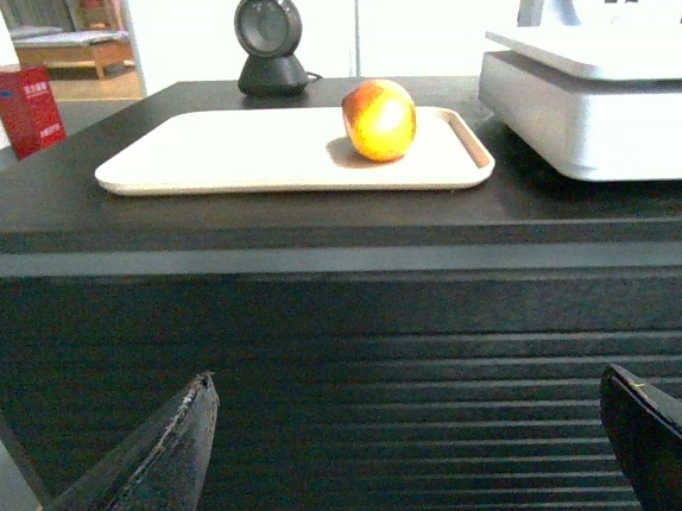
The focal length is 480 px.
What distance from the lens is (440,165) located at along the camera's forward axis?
39.0cm

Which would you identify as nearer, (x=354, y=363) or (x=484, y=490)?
(x=354, y=363)

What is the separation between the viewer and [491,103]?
1.625ft

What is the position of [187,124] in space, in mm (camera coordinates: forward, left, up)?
(545, 170, 146)

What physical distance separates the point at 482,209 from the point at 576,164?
6.6cm

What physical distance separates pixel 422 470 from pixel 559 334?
164mm

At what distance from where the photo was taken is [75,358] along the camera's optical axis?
36.2 centimetres

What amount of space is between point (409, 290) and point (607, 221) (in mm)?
133

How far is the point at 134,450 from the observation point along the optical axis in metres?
0.076

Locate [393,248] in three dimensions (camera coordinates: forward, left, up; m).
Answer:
(0.315, -0.035, 0.004)

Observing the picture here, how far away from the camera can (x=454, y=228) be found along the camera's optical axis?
0.993ft

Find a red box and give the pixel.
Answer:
[25,107]

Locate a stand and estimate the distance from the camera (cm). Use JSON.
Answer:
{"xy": [270, 43], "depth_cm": 68.3}

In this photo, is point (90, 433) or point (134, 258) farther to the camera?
point (90, 433)

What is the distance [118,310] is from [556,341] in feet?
1.019

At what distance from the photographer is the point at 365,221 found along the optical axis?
31.2cm

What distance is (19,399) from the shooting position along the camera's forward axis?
384mm

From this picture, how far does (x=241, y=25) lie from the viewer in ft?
2.224

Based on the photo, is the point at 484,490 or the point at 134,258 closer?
the point at 134,258
